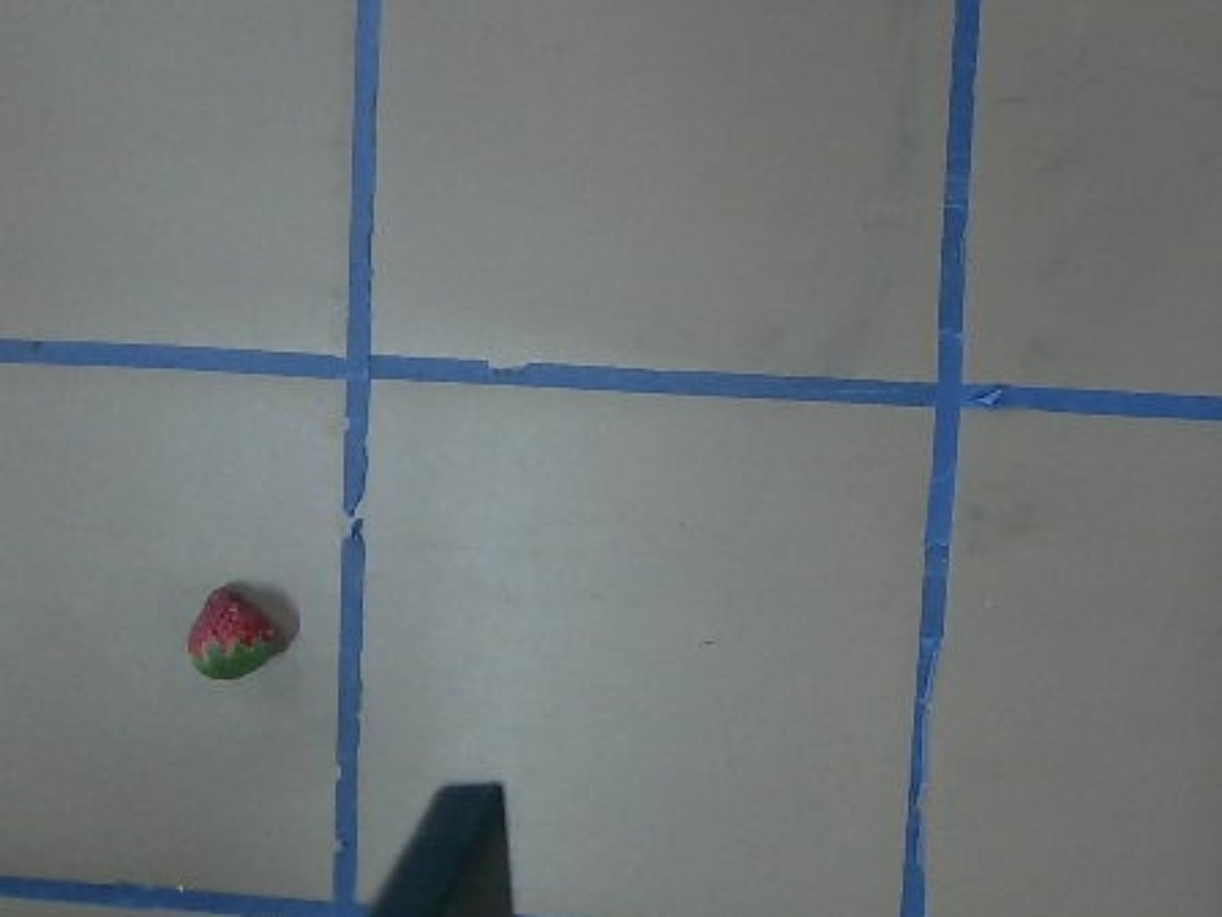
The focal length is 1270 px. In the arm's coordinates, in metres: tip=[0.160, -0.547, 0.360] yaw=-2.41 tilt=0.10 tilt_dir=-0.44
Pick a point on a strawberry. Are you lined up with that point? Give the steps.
Strawberry: pixel (230, 639)
Spot straight below the gripper: (864, 479)
Gap right in the picture ≈ -0.258 m
Gap up in the picture ≈ -0.057 m
Picture right, in the arm's axes = (cos(yaw), sin(yaw)) = (cos(-2.41), sin(-2.41)) = (-0.744, -0.668)
Picture up, in the arm's axes = (-sin(yaw), cos(yaw)) = (0.668, -0.744)
Move = gap right * picture right + gap up * picture up = -0.258 * (-0.744, -0.668) + (-0.057) * (0.668, -0.744) = (0.154, 0.215) m
Target = tip + move = (0.160, -0.547) + (0.154, 0.215) = (0.314, -0.332) m
Distance to move = sqrt(0.154^2 + 0.215^2) = 0.264 m
Lined up (within 0.02 m)? 0.264 >= 0.02, so no
